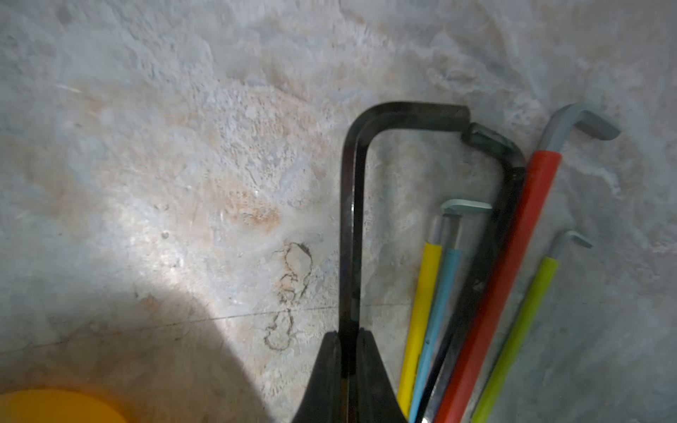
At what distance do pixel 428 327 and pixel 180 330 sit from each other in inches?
5.23

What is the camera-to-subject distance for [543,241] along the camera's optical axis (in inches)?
6.18

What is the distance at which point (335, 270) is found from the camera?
0.126 m

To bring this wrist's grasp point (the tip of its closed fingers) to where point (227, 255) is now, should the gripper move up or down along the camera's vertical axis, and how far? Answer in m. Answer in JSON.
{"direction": "up", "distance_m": 0.031}

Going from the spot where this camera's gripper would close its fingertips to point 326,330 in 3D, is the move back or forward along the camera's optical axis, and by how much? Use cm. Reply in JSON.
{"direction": "forward", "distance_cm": 3.6}

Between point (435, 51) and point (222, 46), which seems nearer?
point (222, 46)

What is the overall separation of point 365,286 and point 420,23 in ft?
0.414

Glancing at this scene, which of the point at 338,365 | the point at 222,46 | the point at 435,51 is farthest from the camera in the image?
the point at 435,51

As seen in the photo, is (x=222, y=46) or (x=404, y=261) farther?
(x=404, y=261)

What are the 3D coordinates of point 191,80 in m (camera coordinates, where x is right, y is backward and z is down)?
(-0.061, -0.096, -0.049)

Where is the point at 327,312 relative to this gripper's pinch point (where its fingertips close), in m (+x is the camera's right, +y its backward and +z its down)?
(-0.009, -0.034, 0.001)

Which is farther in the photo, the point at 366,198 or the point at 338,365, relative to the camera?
the point at 366,198

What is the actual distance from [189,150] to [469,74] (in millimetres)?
139

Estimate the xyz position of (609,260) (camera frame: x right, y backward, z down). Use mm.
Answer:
(197, -175, 35)

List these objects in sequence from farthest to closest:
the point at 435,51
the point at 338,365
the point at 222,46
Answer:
the point at 435,51 → the point at 222,46 → the point at 338,365

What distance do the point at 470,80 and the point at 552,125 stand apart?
0.184ft

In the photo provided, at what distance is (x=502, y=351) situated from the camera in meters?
0.163

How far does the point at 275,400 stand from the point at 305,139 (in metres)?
0.132

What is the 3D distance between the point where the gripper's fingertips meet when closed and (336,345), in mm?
12

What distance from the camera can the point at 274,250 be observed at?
0.116m

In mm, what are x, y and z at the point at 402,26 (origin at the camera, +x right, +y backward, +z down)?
(28, -112, -80)

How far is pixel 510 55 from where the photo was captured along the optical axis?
12.7 cm

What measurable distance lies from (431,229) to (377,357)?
7.7 centimetres

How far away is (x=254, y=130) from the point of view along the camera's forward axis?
10.5 centimetres

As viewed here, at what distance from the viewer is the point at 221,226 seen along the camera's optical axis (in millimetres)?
109

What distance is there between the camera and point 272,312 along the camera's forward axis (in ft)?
0.399

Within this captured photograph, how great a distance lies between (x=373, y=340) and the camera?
8.8 cm
